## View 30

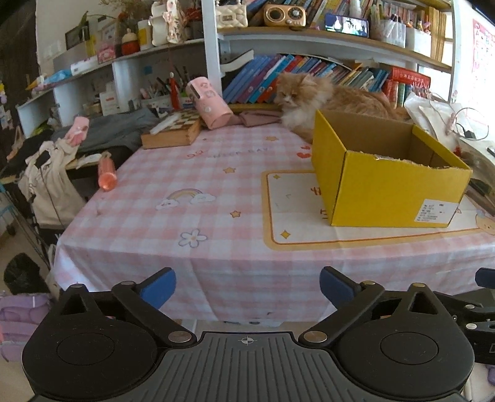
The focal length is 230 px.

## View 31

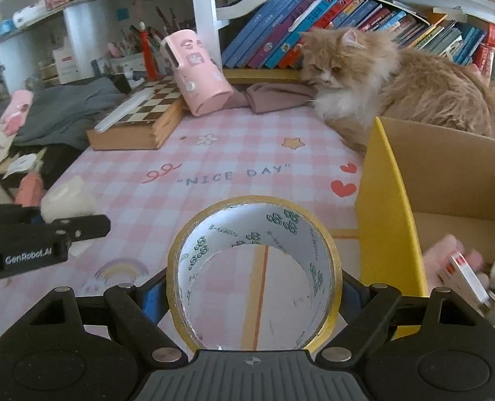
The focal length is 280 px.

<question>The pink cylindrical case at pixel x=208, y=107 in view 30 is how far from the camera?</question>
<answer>609 millimetres</answer>
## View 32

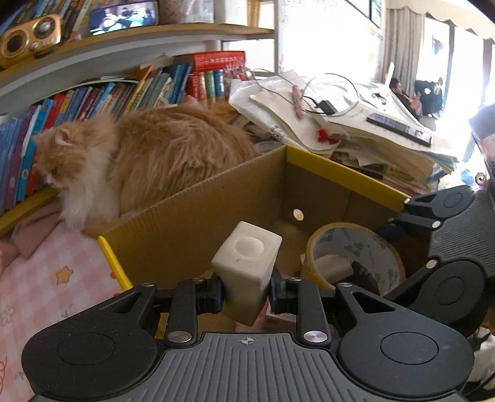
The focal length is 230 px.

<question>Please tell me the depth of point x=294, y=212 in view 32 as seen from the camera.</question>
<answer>313 millimetres</answer>
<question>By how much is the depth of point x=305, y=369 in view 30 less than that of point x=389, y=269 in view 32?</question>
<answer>126 millimetres</answer>
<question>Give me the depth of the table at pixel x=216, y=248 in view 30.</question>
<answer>297 millimetres</answer>
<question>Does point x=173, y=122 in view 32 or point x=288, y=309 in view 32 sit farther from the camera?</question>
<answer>Point x=173, y=122 in view 32</answer>
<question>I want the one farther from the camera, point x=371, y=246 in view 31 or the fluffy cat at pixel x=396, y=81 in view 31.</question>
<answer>The fluffy cat at pixel x=396, y=81 in view 31</answer>
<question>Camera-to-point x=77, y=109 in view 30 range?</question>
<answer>873 millimetres</answer>
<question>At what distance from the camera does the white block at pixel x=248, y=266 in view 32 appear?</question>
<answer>106 millimetres</answer>
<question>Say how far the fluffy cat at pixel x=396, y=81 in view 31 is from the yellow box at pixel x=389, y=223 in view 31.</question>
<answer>312 millimetres</answer>
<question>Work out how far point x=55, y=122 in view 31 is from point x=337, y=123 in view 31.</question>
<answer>546 millimetres</answer>
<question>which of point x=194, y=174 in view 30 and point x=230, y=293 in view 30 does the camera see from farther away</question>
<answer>Point x=194, y=174 in view 30</answer>
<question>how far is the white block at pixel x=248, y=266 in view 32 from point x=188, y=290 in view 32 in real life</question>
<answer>30 millimetres</answer>
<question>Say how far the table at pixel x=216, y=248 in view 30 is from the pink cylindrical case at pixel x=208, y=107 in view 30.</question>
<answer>474 millimetres</answer>
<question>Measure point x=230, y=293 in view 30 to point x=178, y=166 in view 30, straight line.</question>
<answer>302 millimetres</answer>
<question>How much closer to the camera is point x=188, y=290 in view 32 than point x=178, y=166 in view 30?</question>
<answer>398 millimetres</answer>
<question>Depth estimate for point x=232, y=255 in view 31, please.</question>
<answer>287 millimetres</answer>
